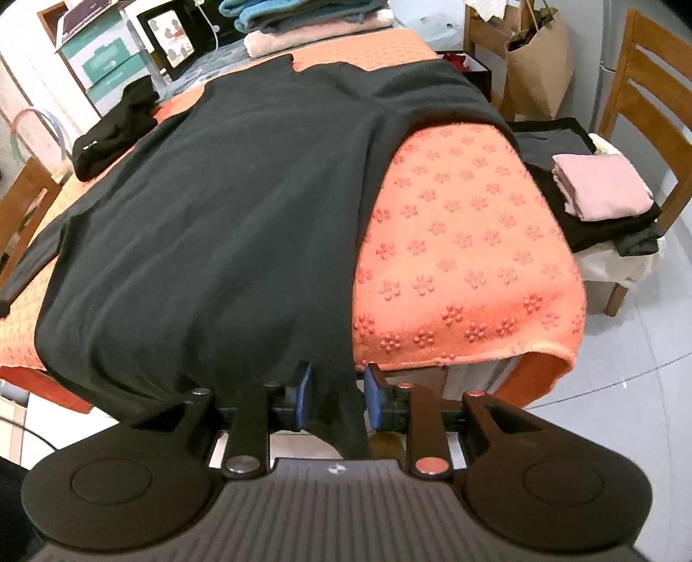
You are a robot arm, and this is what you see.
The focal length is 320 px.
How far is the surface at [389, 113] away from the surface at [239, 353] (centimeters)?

22.6 cm

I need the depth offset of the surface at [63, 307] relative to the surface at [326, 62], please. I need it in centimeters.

-16.0 cm

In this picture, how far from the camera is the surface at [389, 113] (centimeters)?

24.5 cm

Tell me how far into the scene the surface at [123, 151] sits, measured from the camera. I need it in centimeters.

44.8 cm

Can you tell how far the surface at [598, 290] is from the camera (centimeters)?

82.6 cm

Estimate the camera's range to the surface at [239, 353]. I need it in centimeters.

17.8 cm

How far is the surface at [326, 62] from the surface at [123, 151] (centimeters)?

38.6 cm

